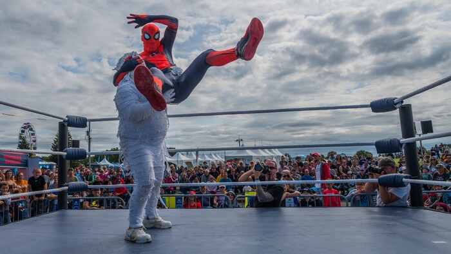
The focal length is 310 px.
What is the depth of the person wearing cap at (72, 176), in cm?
685.2
